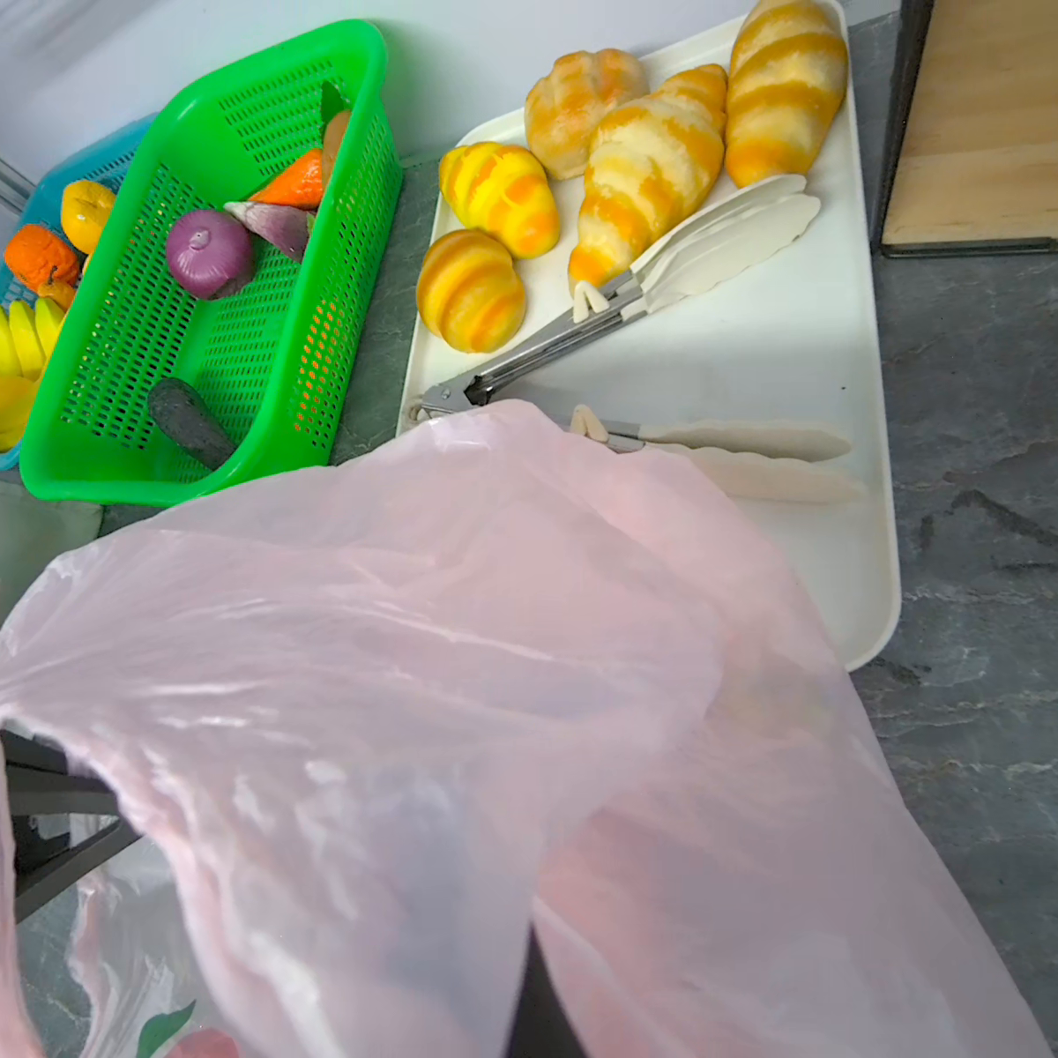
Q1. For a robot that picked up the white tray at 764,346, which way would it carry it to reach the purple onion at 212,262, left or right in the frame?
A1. left

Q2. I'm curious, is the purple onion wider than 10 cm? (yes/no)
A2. no

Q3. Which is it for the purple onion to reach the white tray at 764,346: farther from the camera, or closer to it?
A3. closer

